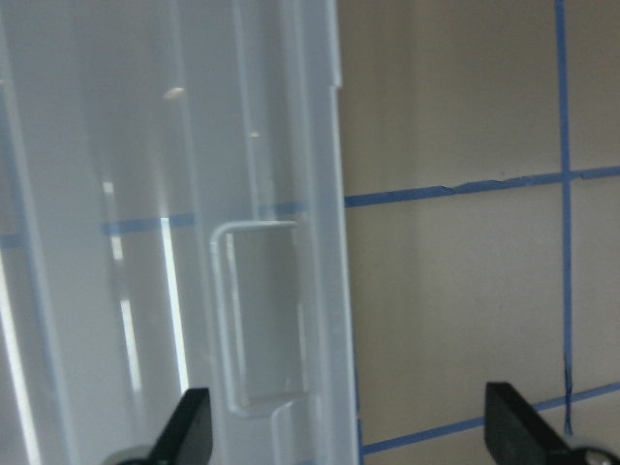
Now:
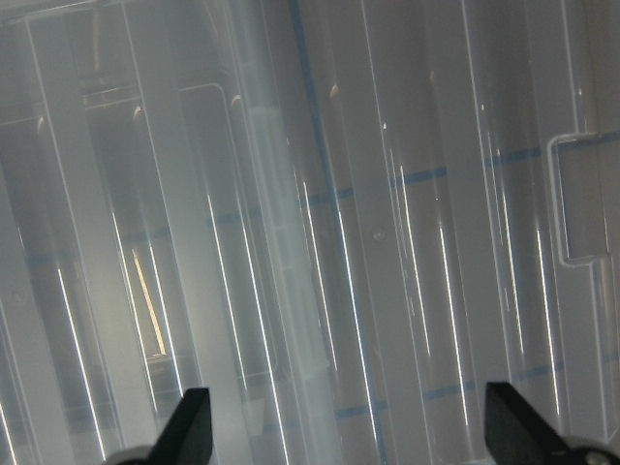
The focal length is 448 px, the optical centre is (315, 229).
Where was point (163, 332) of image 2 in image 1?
out of view
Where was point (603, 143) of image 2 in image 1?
[398, 202]
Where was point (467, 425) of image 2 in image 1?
out of view
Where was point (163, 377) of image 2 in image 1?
out of view
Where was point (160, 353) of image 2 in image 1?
out of view
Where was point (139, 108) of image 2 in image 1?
out of view
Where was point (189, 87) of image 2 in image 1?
out of view
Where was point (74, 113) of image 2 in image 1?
out of view
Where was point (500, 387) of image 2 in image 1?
on the gripper
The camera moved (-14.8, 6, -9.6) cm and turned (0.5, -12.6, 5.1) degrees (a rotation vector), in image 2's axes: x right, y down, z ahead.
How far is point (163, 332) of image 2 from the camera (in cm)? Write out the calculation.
Match in image 1: out of view, so can't triangulate
Estimated depth ≈ 47.6 cm
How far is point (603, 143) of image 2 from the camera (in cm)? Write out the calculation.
Match in image 1: (398, 202)
Lens distortion: small
With the camera's turn undone = (398, 202) rotated by (-0.5, 12.6, -5.1) degrees = (503, 192)
Disparity in x = 503 − 603 = -100 px
Pixels from centre = 503 − 315 = 188 px
Depth = (focal length × move right − pixels from centre × move ahead) / disparity = (448 × (-14.8) − 188 × (-9.6)) / (-100) = (-6630.4 − (-1804.8)) / (-100) = -4825.6 / (-100) = 48.3 cm
